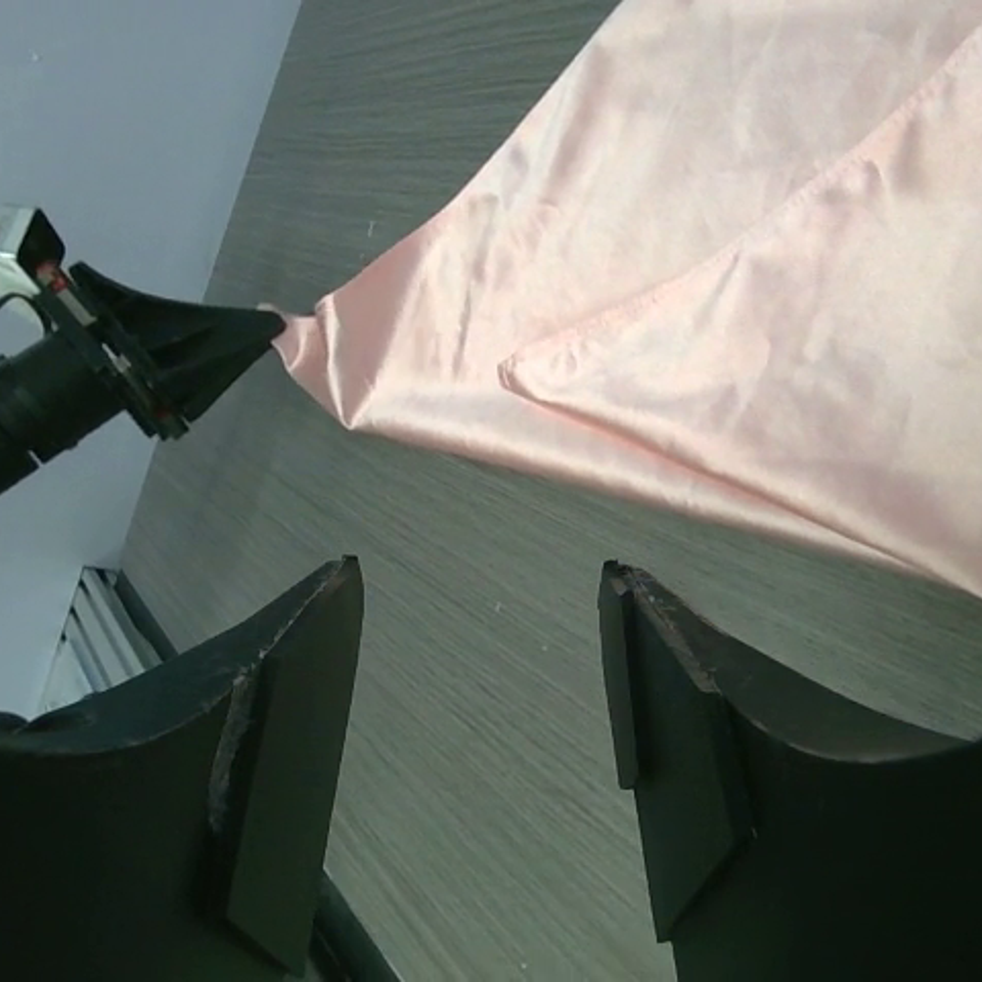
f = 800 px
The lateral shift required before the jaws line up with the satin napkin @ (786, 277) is 10.6 cm to the right.
